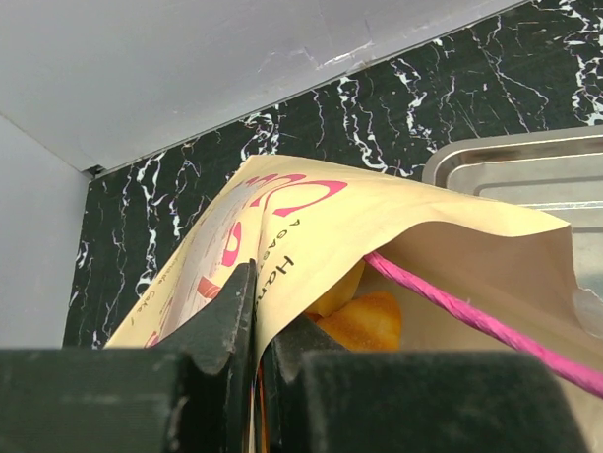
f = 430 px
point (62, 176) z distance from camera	0.57 meters
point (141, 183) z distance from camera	0.53 meters
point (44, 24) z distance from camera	0.42 meters
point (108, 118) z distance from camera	0.53 meters
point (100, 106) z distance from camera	0.51 meters
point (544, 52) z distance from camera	0.41 meters
